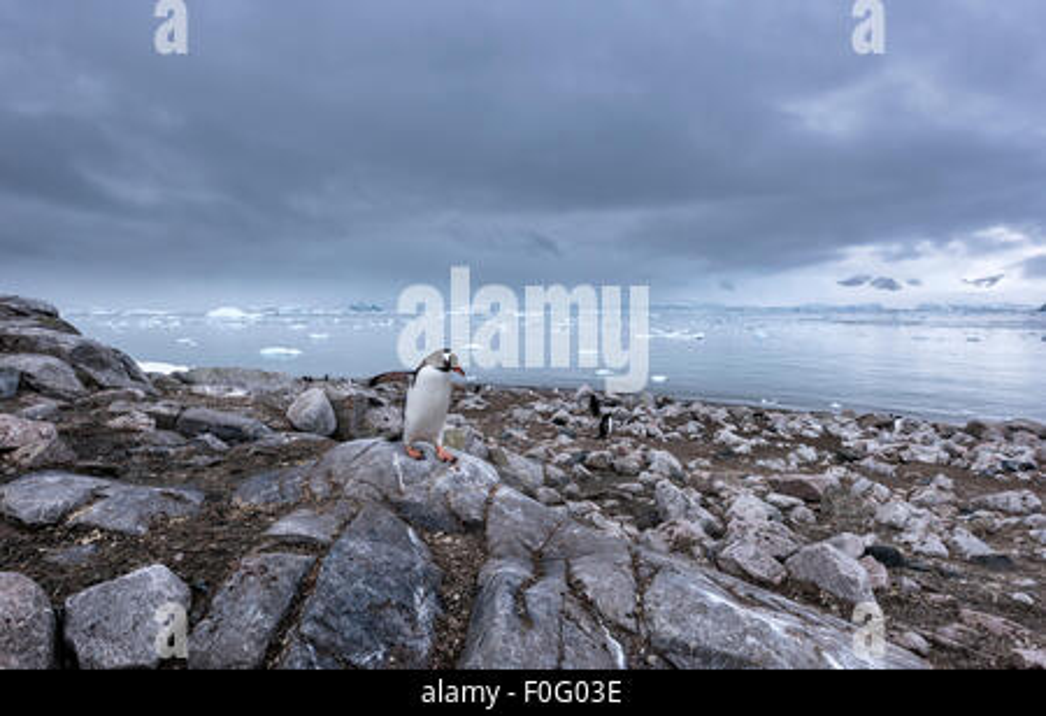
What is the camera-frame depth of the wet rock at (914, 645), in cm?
450.2
